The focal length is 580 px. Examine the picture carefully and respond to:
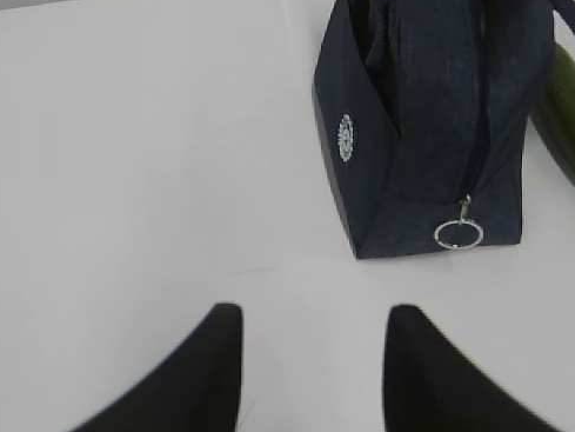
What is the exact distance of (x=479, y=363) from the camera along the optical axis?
328mm

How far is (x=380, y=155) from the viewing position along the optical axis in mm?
326

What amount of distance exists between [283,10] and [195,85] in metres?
0.125

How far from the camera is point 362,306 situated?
13.90 inches

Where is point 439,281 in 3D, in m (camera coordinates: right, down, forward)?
(0.094, 0.041, 0.360)

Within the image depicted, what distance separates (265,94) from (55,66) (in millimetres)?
192

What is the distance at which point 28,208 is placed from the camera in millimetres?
416

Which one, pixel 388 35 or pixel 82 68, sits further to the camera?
pixel 82 68

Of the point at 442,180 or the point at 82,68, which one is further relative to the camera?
the point at 82,68

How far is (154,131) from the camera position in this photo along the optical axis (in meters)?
0.453

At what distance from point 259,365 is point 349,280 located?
0.076 meters

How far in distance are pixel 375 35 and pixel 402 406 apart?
0.256 m

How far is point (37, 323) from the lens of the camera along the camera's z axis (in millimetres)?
363

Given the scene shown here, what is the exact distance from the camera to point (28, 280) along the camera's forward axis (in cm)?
38.1

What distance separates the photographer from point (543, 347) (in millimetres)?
330

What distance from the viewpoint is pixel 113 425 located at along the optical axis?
0.075 m

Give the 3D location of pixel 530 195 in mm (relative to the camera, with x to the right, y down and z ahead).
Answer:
(167, -14, 394)

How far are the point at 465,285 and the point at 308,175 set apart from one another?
5.20 inches

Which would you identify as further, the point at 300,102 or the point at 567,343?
the point at 300,102

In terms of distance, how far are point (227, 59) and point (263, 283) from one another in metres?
0.226

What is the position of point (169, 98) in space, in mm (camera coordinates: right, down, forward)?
(-97, -97, 475)
